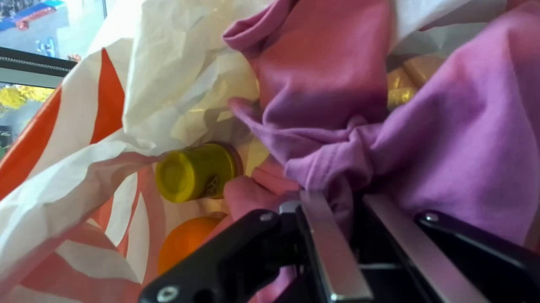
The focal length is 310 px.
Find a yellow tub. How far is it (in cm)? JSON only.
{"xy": [198, 172], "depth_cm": 22.1}
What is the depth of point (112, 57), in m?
0.207
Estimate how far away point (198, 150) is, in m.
0.231
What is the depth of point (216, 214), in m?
0.278
